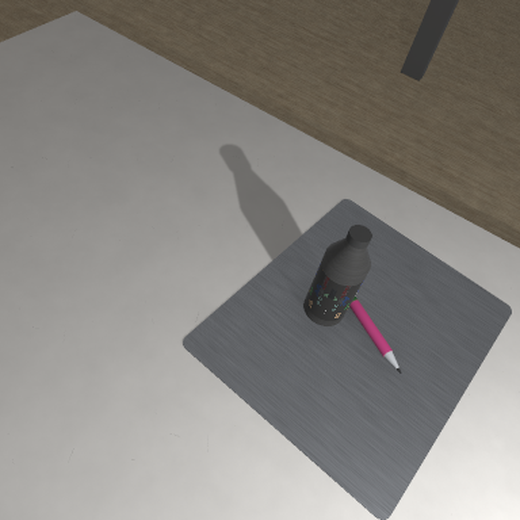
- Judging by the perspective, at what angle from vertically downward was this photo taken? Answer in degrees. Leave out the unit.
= 40
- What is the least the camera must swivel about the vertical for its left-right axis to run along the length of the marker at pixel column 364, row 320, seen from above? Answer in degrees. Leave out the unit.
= 64
